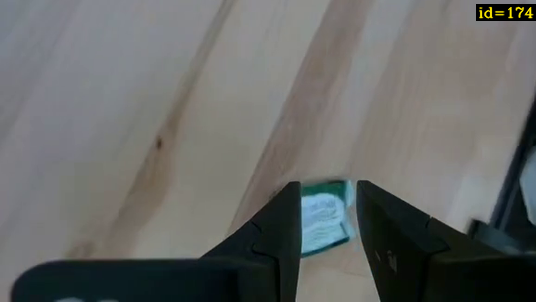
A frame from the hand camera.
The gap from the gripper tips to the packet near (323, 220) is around 0.059 meters.
